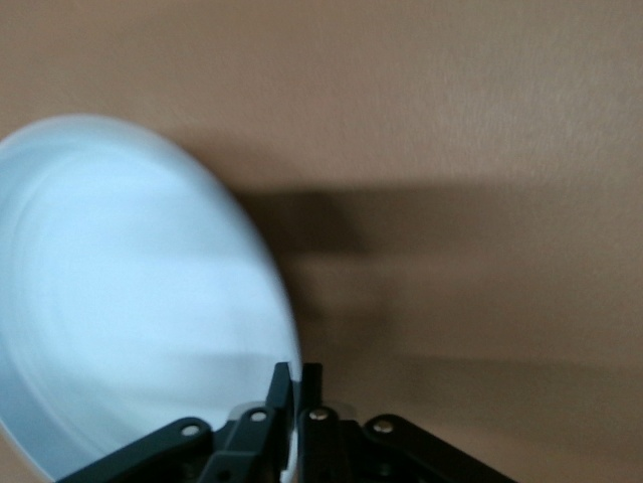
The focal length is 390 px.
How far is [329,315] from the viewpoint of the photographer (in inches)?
6.80

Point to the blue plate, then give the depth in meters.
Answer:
[130,293], 0.191 meters

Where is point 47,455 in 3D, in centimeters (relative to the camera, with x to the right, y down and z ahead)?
(-14.2, 10.9, 19.8)

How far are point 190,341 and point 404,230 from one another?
115mm

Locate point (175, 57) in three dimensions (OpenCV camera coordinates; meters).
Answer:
(-0.067, -0.083, 0.173)

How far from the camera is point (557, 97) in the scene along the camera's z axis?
5.24 inches

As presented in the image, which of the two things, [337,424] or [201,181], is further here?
[201,181]

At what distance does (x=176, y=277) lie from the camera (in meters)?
0.182

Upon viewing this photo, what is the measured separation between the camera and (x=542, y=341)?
0.488 feet

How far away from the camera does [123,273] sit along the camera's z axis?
0.619 ft

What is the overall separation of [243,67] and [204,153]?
0.135 ft

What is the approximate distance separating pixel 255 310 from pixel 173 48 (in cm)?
12.3

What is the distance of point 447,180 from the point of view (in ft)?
0.487

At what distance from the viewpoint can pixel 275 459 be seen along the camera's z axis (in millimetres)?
116

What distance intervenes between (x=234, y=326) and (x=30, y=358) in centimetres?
12.2

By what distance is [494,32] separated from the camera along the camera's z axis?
0.135 m

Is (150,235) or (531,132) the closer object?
(531,132)

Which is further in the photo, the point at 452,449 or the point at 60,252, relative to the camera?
the point at 60,252
